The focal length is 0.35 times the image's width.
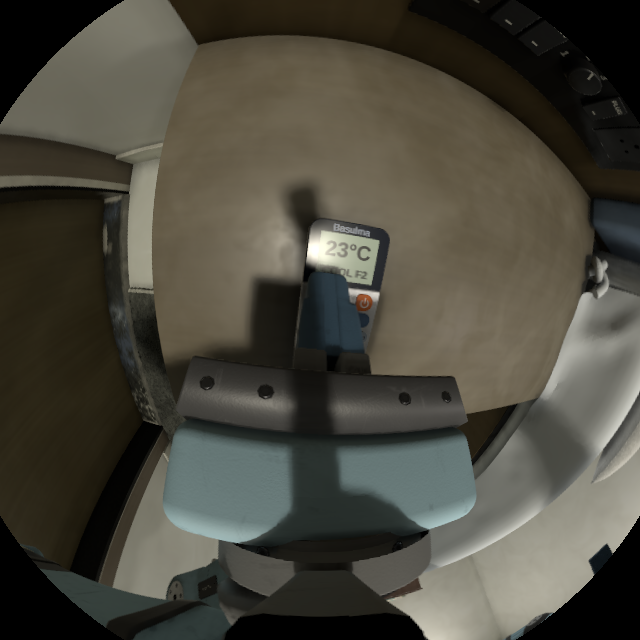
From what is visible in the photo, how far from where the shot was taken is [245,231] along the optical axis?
5.69 inches

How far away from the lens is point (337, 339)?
8.7 cm

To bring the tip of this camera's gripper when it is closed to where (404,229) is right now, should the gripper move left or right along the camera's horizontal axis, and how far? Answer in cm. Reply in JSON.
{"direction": "right", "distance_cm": 6.1}

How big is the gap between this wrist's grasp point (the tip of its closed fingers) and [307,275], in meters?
0.020

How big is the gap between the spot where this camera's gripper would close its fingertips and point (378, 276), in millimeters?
41

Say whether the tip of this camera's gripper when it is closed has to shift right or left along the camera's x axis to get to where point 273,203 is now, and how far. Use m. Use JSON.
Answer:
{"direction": "left", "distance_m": 0.033}

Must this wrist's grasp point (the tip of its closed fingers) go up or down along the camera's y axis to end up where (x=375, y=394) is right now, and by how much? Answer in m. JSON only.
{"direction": "down", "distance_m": 0.035}

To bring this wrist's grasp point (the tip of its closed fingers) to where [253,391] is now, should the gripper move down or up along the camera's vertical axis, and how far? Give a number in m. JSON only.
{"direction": "down", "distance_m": 0.033}

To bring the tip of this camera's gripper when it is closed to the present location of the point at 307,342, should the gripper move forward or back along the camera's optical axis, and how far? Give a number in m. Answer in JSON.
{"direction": "back", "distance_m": 0.048}

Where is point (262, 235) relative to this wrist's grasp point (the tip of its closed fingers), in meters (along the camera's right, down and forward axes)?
(-0.042, -0.046, 0.016)

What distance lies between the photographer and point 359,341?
88 mm

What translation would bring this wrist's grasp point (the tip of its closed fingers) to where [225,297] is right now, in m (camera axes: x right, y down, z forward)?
(-0.073, -0.005, 0.030)

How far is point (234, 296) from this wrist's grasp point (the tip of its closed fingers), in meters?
0.073

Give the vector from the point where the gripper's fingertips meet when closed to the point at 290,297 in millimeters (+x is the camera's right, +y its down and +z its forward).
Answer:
(-23, -4, 34)

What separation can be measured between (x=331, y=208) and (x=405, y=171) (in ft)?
0.213

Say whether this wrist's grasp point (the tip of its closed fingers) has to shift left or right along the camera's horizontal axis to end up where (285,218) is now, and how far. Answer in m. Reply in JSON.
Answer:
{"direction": "left", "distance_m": 0.025}

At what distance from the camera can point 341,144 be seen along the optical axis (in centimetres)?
12.5

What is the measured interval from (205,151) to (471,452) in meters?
0.748

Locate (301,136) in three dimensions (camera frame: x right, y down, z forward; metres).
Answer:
(-0.013, -0.128, 0.121)

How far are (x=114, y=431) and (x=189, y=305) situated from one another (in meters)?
0.775
